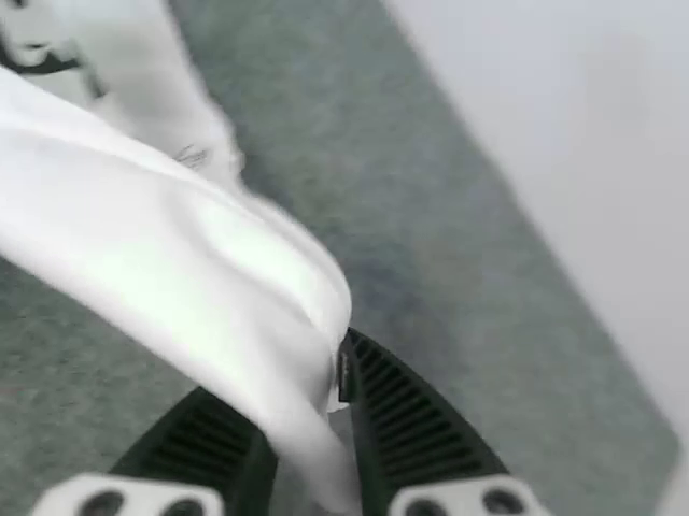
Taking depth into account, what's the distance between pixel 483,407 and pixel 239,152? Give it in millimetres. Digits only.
271
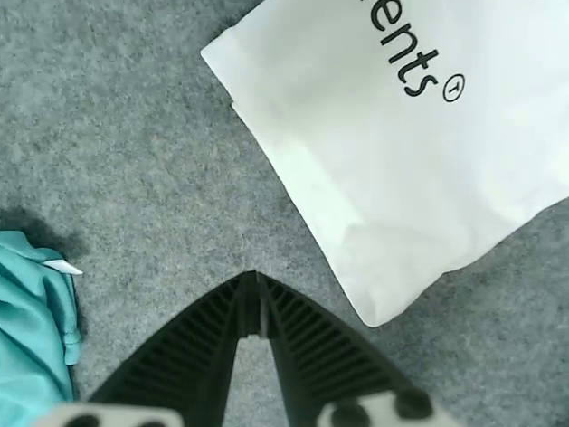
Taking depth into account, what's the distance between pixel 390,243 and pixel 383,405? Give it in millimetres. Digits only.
123
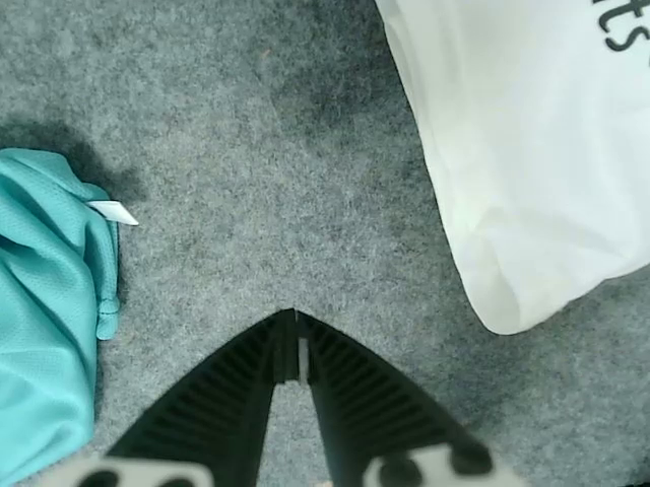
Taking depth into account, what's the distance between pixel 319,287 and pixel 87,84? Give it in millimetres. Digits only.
116
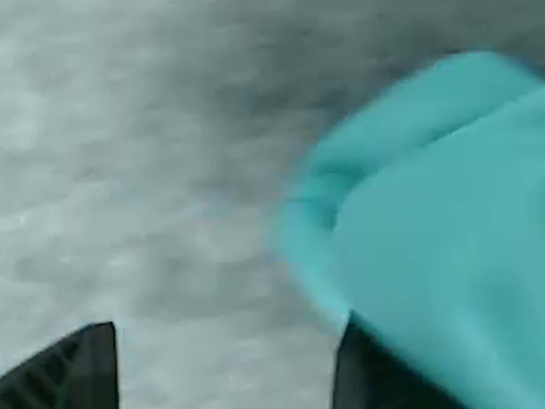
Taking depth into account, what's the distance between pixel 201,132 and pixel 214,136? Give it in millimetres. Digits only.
3
